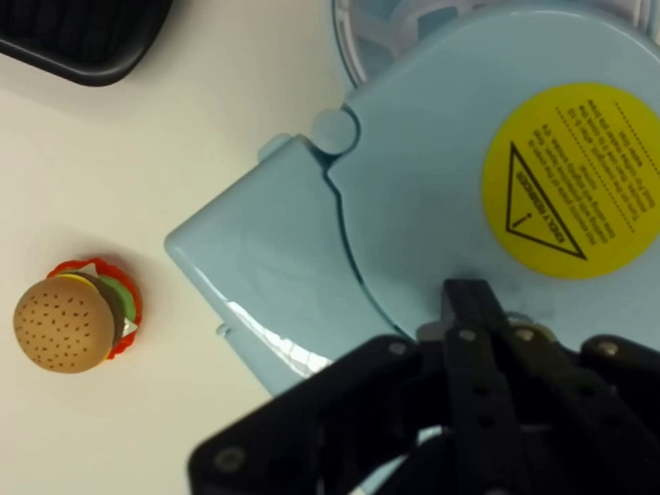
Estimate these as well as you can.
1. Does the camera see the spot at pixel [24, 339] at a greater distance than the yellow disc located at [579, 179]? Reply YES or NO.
YES.
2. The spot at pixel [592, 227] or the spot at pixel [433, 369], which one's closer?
The spot at pixel [433, 369].
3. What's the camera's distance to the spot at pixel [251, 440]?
92 millimeters.
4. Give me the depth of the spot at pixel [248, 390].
421 millimeters.
